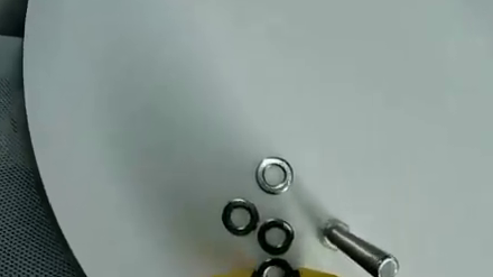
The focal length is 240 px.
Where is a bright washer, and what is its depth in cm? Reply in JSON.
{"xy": [275, 175], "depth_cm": 12.5}
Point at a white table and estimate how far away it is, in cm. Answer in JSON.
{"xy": [427, 66], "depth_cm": 13.2}
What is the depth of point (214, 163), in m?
0.124
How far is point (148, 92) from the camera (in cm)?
12.5
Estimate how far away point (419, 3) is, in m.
0.137
